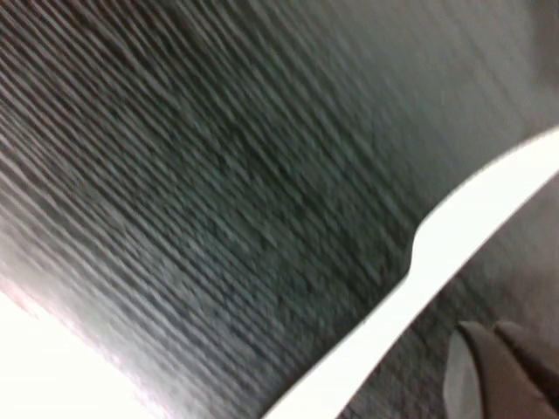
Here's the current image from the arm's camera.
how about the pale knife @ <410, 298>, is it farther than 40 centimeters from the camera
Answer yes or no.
no
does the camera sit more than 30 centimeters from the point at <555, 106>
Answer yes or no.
no
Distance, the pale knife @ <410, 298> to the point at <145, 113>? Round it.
roughly 13 centimeters
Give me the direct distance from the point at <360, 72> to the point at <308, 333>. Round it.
roughly 10 centimeters
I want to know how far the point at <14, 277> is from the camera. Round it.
roughly 19 centimeters
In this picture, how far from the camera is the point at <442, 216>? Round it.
roughly 21 centimeters
